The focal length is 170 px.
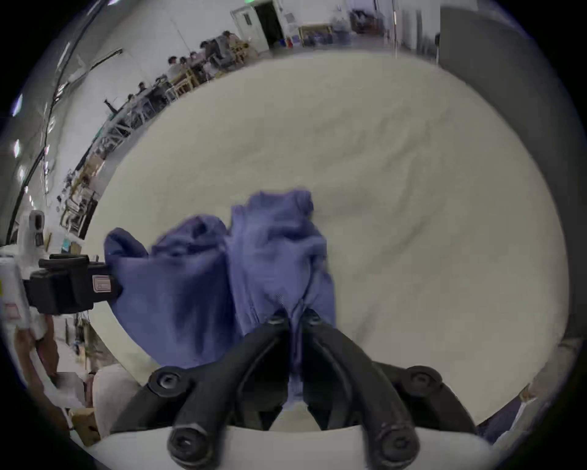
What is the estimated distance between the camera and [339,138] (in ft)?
0.87

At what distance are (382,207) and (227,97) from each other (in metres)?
0.67

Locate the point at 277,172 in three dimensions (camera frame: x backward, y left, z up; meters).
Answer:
(-0.259, 0.025, 0.097)

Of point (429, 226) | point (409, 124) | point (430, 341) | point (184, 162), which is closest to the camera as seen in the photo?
point (430, 341)

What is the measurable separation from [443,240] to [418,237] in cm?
4.1

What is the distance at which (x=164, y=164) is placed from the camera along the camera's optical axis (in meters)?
0.38

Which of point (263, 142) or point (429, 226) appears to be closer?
point (429, 226)

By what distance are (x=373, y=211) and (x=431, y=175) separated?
131 millimetres

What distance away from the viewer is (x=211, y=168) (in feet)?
1.00

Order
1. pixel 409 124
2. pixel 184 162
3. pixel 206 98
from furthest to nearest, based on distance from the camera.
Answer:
pixel 206 98 → pixel 184 162 → pixel 409 124

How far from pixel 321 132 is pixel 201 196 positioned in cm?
24.8

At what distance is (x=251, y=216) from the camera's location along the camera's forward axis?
13.9cm

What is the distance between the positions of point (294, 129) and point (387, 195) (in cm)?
21.8

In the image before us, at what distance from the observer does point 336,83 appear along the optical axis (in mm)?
371

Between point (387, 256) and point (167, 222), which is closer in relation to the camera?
point (387, 256)

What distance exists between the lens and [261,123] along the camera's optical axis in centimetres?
33.4

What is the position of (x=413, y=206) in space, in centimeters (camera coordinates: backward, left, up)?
(-19.3, -16.0, 3.8)

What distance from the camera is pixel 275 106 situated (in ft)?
1.17

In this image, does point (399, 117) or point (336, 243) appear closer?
point (336, 243)

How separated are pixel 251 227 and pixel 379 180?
0.19m

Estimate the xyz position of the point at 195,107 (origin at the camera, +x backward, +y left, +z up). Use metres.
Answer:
(-0.546, 0.427, 0.556)

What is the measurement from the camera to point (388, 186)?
211 mm

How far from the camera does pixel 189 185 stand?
30.2cm
